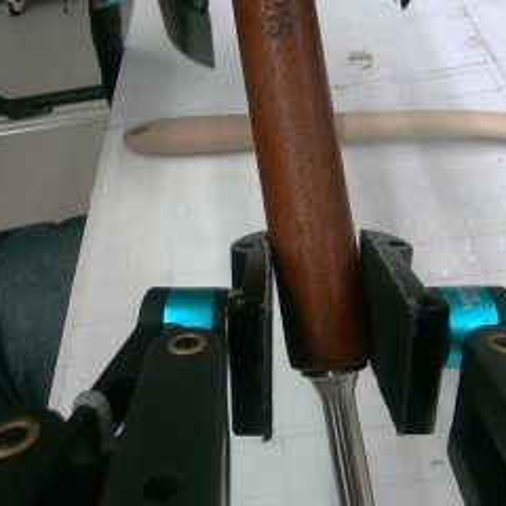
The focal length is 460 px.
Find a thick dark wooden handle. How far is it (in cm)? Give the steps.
Location: (281, 45)
Endpoints: (261, 189), (342, 175)
Apparent size = sqrt((342 - 261)^2 + (189 - 175)^2) = 82 px
Real size: about 1.8 cm
Distance from the camera = focal length * real size / apparent size = 460 * 1.8 / 82 = 10.1 cm
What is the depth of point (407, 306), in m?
0.076
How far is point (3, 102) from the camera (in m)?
1.390
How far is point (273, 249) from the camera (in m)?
0.104
